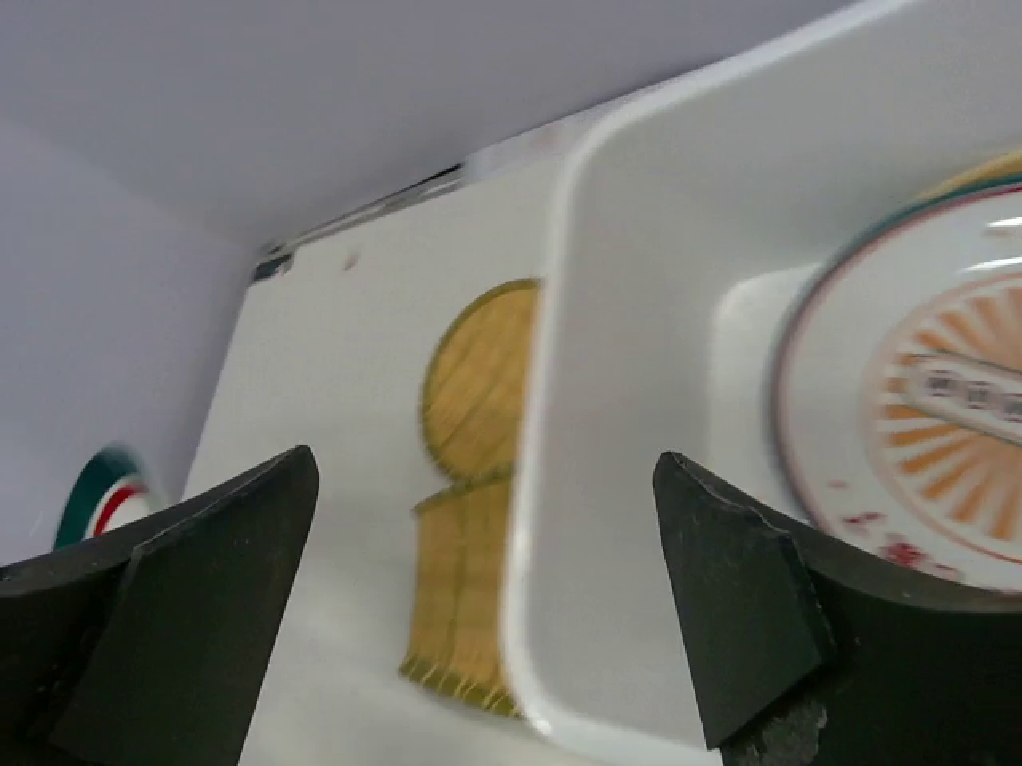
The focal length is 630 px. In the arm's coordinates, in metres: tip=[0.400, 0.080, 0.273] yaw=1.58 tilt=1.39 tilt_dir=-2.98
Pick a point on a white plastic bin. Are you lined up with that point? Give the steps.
White plastic bin: at (551, 399)
Going straight down, the gripper lands at: (797, 586)
Error right in the picture: about -0.051 m
Error up in the picture: about 0.067 m
Picture right, in the arm's axes = (cos(yaw), sin(yaw)) = (cos(1.58), sin(1.58)) = (-0.009, 1.000)
Picture up, in the arm's axes = (-sin(yaw), cos(yaw)) = (-1.000, -0.009)
Move = error right * picture right + error up * picture up = -0.051 * (-0.009, 1.000) + 0.067 * (-1.000, -0.009) = (-0.067, -0.052) m
Goal = tip + move = (0.400, 0.080) + (-0.067, -0.052) = (0.333, 0.028) m
Length of the move = sqrt((-0.067)^2 + (-0.052)^2) = 0.085 m
Lined up (within 0.02 m)? 0.085 >= 0.02, so no
